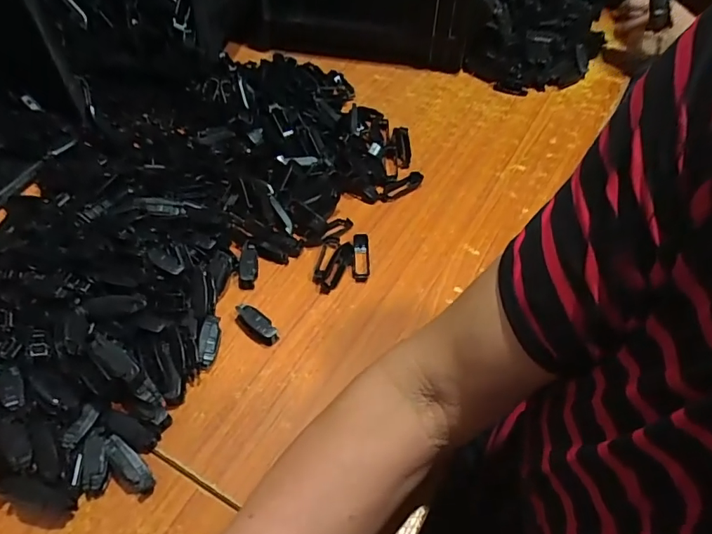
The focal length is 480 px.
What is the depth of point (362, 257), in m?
0.497
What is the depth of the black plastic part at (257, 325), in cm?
45.1
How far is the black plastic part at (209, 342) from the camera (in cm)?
43.7
